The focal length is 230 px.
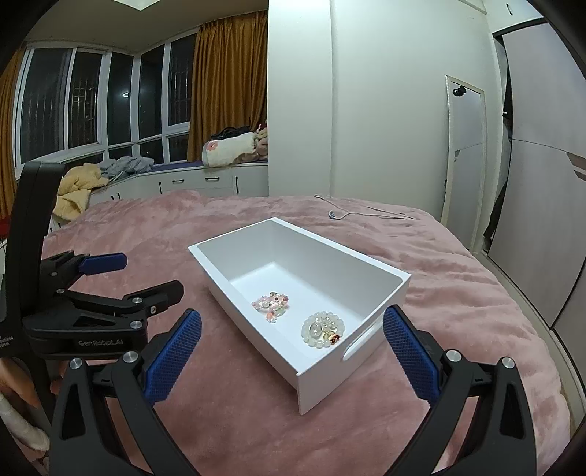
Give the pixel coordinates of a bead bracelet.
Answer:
[323, 328]

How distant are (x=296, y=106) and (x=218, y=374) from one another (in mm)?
1315

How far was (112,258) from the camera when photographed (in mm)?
175

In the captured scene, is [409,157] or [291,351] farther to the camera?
[409,157]

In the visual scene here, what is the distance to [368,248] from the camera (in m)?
0.494

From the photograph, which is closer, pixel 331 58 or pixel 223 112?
pixel 331 58

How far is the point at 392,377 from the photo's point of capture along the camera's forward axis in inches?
8.50

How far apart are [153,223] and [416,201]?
149.8cm

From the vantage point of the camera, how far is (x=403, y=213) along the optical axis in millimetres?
706

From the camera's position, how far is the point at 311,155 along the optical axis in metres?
1.260

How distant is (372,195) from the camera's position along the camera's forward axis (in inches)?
53.88

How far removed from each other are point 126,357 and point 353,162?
141.1 centimetres

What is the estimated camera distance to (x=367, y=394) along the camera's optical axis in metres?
0.204

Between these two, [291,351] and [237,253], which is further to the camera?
[237,253]

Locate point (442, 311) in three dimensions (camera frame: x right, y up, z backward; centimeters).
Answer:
(23.9, -10.9, -28.8)

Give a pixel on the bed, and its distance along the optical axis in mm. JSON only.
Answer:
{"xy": [147, 227], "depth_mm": 574}

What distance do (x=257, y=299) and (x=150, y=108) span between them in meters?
3.029

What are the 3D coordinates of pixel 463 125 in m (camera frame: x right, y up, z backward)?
(1.196, 0.829, -1.068)

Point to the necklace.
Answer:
(352, 214)

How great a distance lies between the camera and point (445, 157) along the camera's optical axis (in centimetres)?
119.2

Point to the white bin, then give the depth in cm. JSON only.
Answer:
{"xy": [322, 264], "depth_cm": 35.5}
